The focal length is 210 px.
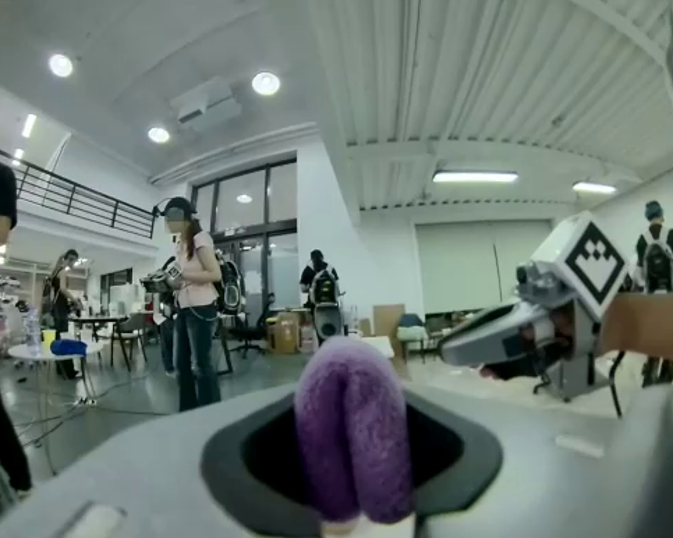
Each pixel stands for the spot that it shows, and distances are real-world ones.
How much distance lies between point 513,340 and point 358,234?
4.213 m

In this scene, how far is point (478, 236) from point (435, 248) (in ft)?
3.507

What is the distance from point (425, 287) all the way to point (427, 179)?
6.917 ft

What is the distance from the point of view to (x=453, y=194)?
3.619m

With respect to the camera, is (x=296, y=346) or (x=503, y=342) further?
(x=296, y=346)

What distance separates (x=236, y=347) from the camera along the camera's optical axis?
131.95 inches

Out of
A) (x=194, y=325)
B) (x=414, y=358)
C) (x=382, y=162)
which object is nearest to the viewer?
(x=194, y=325)

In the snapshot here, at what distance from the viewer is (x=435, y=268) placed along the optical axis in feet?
13.343

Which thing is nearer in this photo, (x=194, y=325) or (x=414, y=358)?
(x=194, y=325)

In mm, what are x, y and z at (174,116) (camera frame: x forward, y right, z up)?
(3649, -3811, 3622)

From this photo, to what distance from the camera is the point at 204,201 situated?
5354 millimetres

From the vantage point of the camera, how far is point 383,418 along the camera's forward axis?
60 millimetres

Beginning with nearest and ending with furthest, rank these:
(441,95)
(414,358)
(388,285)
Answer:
(441,95), (414,358), (388,285)

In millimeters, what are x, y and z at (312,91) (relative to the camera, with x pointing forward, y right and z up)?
(1332, -188, 1355)

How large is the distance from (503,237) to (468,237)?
2.946 ft

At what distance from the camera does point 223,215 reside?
16.953ft

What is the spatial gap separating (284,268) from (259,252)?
0.770 meters

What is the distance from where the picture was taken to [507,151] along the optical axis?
2043 millimetres

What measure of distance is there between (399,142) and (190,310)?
2.667 m

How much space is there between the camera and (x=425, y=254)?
4133 mm

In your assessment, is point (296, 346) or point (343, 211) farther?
point (343, 211)

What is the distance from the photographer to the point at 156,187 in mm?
5154

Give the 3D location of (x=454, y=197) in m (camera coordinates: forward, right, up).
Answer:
(3.750, 2.347, 1.452)
